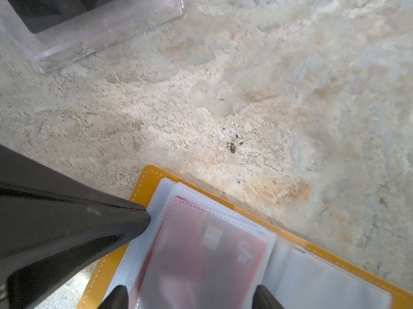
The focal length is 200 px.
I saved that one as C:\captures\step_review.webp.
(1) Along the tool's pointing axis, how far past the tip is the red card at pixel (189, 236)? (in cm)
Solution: Approx. 2.5 cm.
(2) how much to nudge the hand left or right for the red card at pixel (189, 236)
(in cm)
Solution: 0.3 cm to the right.
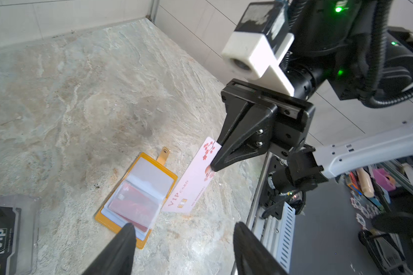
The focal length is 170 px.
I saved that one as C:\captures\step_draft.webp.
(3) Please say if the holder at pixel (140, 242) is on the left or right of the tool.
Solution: Left.
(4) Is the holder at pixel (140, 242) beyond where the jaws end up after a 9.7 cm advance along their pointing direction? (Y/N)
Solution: Y.
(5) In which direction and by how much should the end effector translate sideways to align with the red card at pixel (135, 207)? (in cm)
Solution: 9.5 cm to the left.
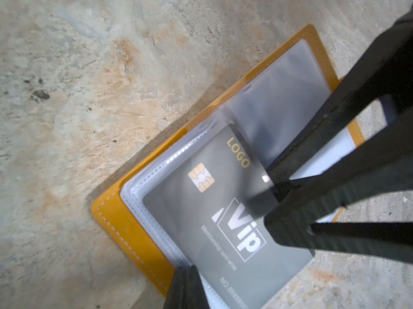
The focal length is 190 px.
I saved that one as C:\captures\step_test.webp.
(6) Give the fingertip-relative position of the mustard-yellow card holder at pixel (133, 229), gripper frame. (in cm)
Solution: 2.3 cm to the left, 2.3 cm up and 0.6 cm forward.
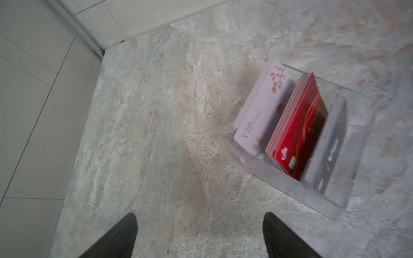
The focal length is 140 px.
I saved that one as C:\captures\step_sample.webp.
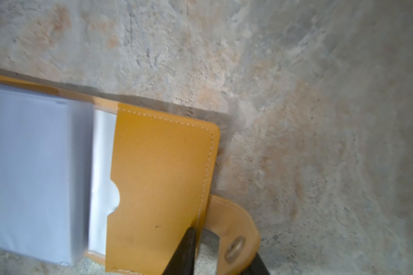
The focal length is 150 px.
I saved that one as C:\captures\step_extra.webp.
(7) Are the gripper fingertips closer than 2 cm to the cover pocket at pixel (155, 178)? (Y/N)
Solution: N.
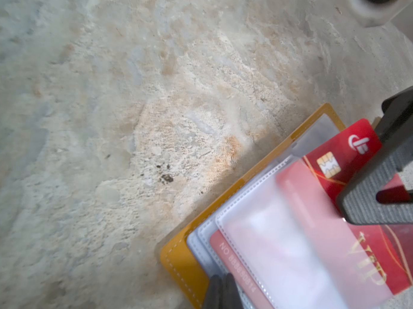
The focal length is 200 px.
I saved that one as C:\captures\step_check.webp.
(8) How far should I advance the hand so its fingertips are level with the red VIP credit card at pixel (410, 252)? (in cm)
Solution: Approx. 1.0 cm.
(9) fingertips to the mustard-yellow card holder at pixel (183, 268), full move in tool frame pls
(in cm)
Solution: 1.7 cm to the left, 0.5 cm up and 0.5 cm forward.
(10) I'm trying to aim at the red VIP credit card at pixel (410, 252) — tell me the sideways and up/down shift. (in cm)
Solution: 9.6 cm to the right and 0.8 cm up.
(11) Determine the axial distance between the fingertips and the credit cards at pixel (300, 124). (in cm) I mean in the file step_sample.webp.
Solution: Approx. 6.4 cm.
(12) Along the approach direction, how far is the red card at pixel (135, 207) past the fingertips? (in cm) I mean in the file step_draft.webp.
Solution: Approx. 17.9 cm.
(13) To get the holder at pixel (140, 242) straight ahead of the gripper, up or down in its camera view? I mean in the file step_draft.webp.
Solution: Down.
